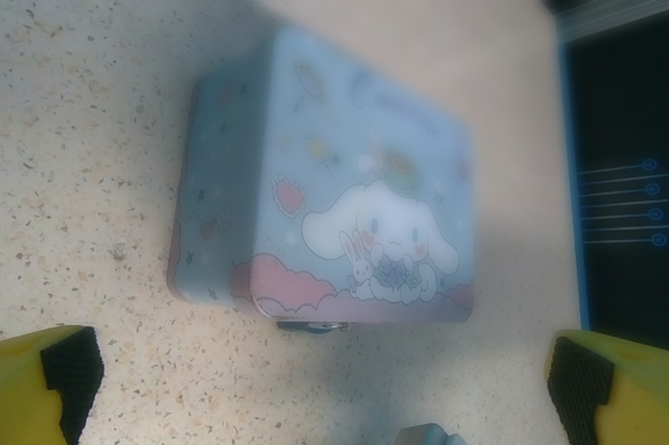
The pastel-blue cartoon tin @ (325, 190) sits 11.7 cm from the gripper's fingertips.
